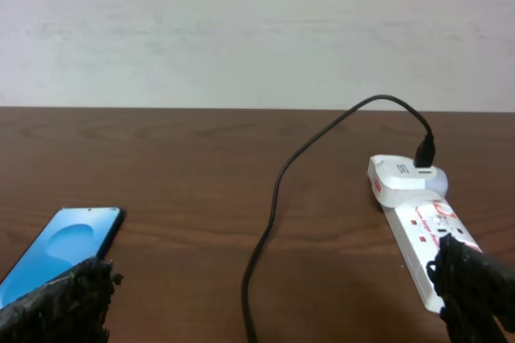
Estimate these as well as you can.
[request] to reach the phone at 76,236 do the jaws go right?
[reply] No
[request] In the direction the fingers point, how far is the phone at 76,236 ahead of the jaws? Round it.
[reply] 19 cm
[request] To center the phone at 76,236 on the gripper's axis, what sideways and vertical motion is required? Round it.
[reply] 19 cm to the left and 13 cm down
